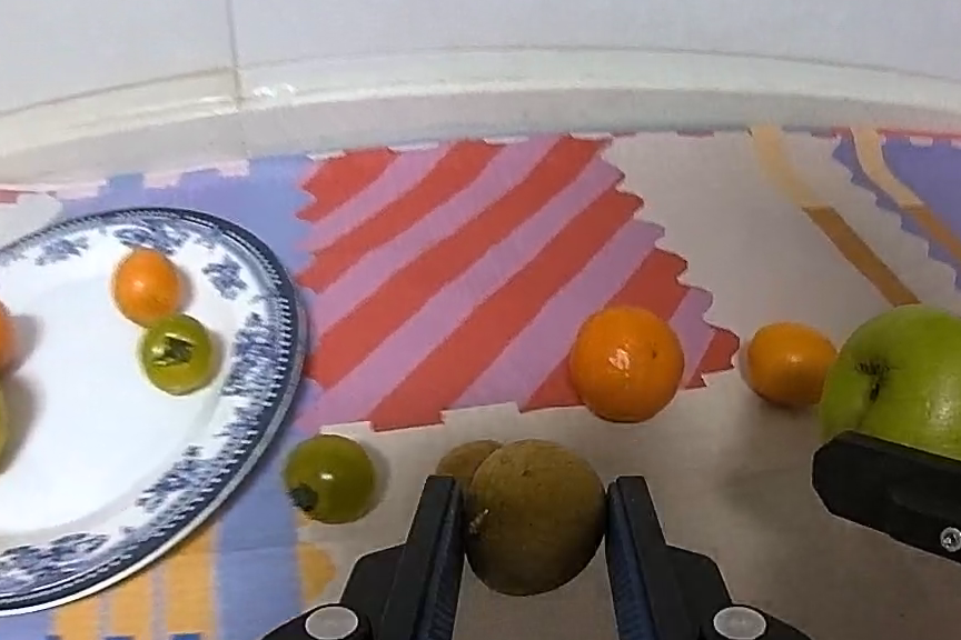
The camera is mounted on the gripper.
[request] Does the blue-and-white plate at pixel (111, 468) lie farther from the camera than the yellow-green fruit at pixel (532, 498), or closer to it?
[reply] farther
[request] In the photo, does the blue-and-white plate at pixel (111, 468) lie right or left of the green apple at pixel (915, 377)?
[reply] left
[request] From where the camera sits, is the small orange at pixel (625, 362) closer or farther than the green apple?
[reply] farther
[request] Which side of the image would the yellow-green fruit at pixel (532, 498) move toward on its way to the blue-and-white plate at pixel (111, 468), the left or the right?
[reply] left
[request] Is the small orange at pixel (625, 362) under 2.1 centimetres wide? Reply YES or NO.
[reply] NO
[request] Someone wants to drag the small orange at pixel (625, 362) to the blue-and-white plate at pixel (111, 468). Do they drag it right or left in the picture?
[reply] left
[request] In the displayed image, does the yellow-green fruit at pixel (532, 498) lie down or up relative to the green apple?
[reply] down
